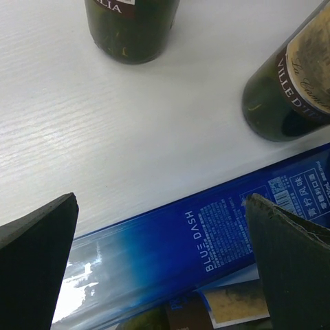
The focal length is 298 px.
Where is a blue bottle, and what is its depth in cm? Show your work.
Position in the image: (231, 234)
Opposite edges: (187, 197), (218, 279)
Span in pixels = sqrt((218 - 187)**2 + (279 - 197)**2) = 88 px
True span ~ 5.9 cm
Distance = focal length * true span / span in pixels = 298 * 5.9 / 88 = 20.0 cm
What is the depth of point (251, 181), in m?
0.213
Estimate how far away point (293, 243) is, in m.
0.096
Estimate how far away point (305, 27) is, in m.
0.187
